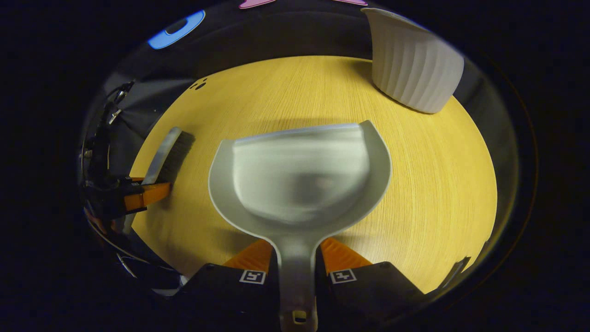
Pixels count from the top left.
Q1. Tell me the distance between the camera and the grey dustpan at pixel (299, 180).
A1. 166 millimetres

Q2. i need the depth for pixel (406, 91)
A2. 162 millimetres

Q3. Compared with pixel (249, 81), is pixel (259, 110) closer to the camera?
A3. Yep

